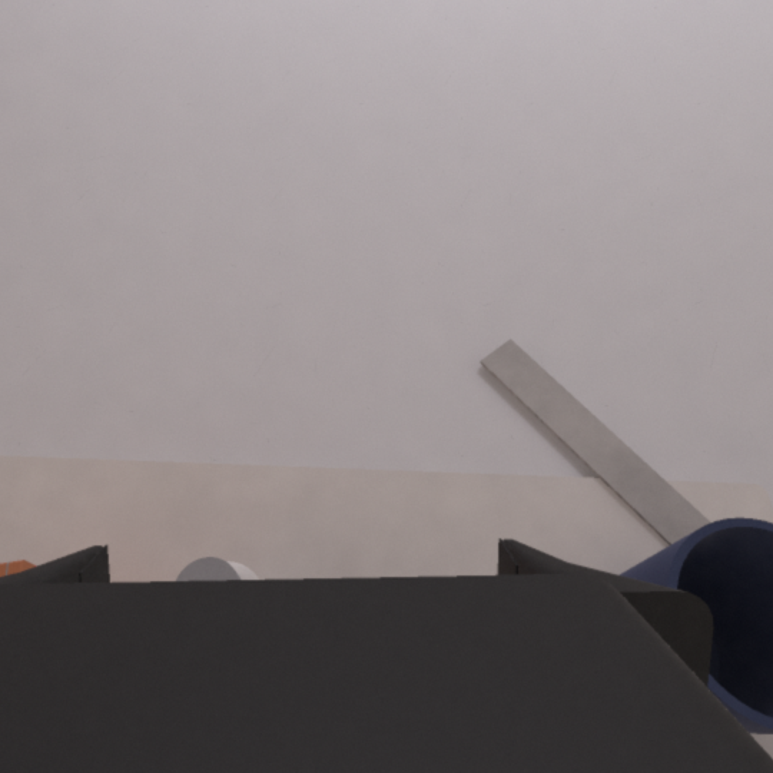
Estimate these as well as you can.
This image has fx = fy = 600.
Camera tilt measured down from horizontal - 61°
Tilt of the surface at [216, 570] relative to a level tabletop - 0°
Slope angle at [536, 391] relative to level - 0°
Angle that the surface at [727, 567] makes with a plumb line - 0°
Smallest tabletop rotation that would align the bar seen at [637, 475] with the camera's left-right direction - 50°
